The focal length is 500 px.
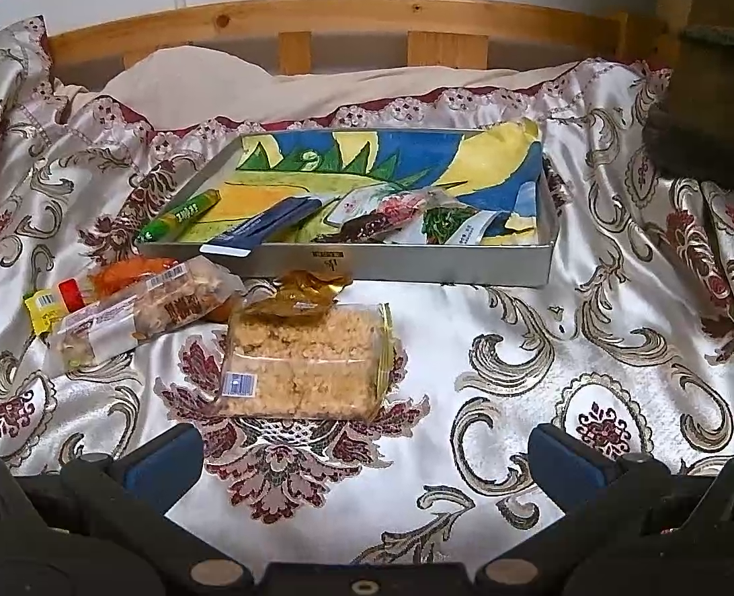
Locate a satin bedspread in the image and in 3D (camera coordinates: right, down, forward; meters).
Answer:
(595, 368), at (0.150, 0.046, 0.304)

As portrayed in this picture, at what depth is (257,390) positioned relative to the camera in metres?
0.30

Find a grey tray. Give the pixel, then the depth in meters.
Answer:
(400, 265), 0.371 meters

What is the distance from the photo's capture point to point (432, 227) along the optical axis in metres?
0.41

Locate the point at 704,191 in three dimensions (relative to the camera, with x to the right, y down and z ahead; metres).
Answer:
(0.293, -0.094, 0.358)

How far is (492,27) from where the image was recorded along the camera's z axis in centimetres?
64.5

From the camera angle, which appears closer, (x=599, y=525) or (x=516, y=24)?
(x=599, y=525)

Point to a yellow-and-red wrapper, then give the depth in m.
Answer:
(54, 304), 0.344 m

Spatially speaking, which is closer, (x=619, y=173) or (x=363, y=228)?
(x=363, y=228)

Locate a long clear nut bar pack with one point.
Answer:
(145, 318)

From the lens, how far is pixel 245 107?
64.1 centimetres

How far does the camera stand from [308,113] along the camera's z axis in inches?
24.89

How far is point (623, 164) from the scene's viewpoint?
0.45m

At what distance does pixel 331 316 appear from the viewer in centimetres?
32.8

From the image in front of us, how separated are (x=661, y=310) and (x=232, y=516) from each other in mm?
341

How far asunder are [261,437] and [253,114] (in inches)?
19.26

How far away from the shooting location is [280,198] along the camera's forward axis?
51.6 centimetres

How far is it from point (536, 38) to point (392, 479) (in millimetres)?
668

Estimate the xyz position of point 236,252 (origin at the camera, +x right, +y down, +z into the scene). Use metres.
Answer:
(-0.097, -0.034, 0.367)

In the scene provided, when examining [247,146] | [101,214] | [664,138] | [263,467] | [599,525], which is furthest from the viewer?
[247,146]

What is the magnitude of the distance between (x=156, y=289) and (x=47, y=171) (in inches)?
12.21

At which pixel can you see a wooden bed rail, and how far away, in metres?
(347,19), 0.650 metres
